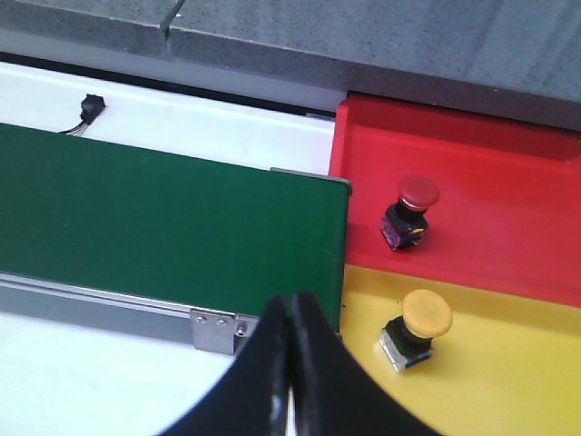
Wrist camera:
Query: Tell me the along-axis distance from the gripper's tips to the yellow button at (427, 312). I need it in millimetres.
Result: 190 millimetres
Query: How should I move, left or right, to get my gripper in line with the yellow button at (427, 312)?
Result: Right
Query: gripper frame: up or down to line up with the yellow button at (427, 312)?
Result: Down
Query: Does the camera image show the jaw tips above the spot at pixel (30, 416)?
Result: Yes
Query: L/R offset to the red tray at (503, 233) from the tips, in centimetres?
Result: 22.8 centimetres right
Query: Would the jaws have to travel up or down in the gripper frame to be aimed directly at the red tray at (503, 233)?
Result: Down
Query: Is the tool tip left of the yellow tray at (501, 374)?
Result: Yes
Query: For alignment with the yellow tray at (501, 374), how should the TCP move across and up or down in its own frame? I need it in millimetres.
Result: 179 millimetres right, 200 millimetres down
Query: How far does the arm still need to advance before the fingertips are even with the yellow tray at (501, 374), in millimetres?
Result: 216 millimetres
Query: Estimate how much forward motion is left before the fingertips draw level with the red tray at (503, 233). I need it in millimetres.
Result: 351 millimetres
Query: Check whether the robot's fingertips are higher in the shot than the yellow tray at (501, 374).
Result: Yes
